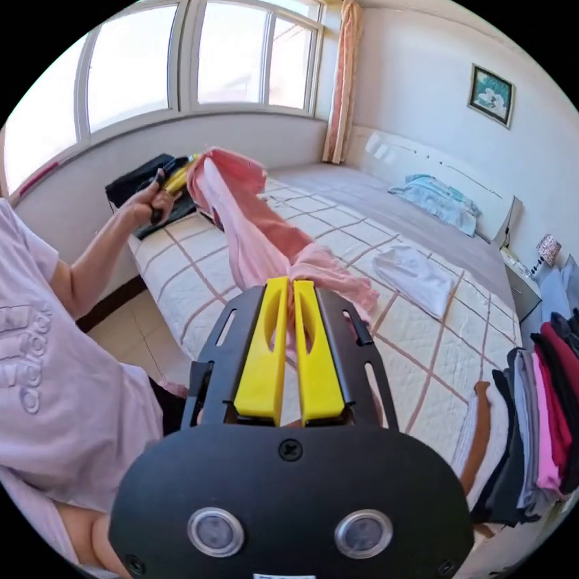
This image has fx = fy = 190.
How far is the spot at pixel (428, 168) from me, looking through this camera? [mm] About 1578 mm.
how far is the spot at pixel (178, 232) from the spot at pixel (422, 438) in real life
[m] About 1.181 m.
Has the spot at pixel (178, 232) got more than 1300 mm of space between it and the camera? No.
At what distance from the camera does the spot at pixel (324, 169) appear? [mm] About 1868 mm.
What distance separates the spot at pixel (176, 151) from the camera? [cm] About 105.7 cm.
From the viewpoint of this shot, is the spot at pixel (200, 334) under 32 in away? Yes.
